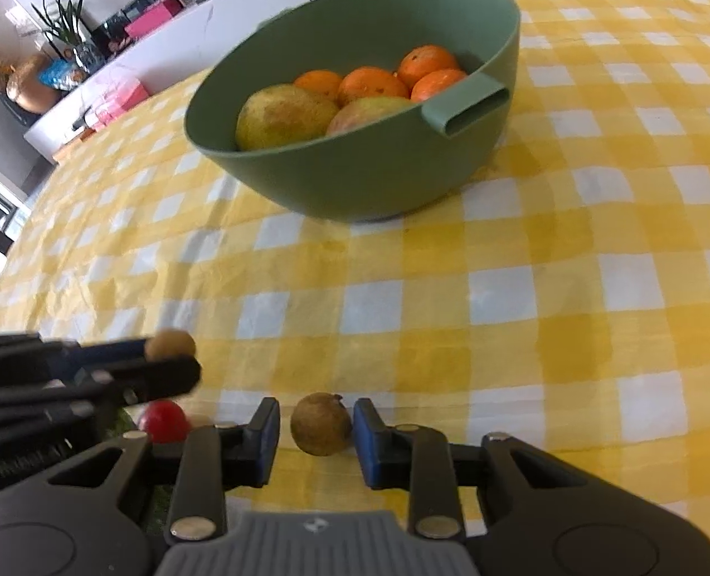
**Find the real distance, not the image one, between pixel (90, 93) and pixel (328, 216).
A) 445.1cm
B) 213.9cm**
B) 213.9cm

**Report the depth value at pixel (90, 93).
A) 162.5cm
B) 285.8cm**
A) 162.5cm

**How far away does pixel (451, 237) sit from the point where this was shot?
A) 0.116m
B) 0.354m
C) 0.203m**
C) 0.203m

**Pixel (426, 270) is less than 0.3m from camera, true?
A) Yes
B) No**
A) Yes

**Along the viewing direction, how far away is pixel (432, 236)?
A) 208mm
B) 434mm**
A) 208mm

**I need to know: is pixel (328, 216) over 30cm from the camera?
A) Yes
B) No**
B) No

